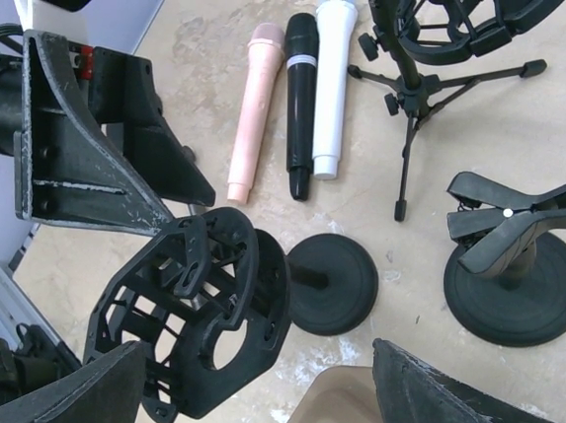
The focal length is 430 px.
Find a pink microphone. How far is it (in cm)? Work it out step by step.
Position in the image: (267, 39)
Edge pixels: (243, 203), (270, 24)
Span in the image = sqrt((270 - 243)**2 + (203 - 24)**2) = 181 px
True span ~ 21.9 cm
Depth = focal length * true span / span in the image = 430 * 21.9 / 181 = 52.0 cm
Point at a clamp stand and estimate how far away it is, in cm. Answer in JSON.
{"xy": [514, 278], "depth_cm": 36.0}
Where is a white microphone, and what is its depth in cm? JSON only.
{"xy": [330, 66], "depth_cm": 46.1}
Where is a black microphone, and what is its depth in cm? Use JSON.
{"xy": [301, 30], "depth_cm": 48.4}
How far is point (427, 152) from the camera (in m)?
0.431
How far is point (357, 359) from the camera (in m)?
0.434
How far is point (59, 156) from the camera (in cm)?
21.4
